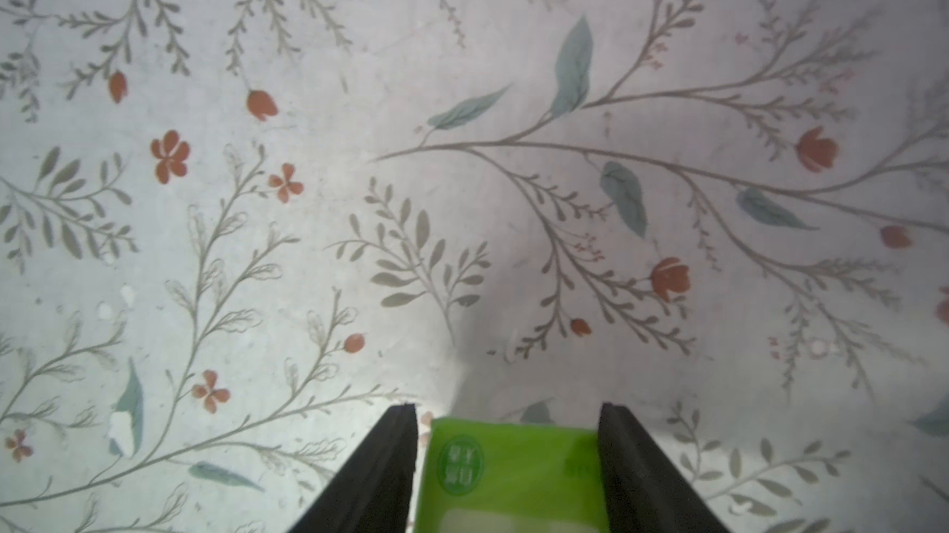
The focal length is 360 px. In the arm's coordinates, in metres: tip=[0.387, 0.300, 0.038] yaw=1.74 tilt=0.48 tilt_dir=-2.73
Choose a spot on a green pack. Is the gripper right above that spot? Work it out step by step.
Green pack: pixel (512, 490)
Going straight down, the gripper lands at: (508, 429)
Gap right in the picture ≈ 0.003 m
Gap up in the picture ≈ -0.009 m
Picture right, in the arm's axes = (cos(yaw), sin(yaw)) = (cos(1.74), sin(1.74)) = (-0.168, 0.986)
Picture up, in the arm's axes = (-sin(yaw), cos(yaw)) = (-0.986, -0.168)
Move = gap right × picture right + gap up × picture up = 0.003 × (-0.168, 0.986) + (-0.009) × (-0.986, -0.168) = (0.008, 0.004) m
Goal = tip + move = (0.387, 0.300) + (0.008, 0.004) = (0.395, 0.304) m
Length of the move = √(0.008² + 0.004²) = 0.009 m
Lined up (within 0.02 m)? 0.009 < 0.02, so yes
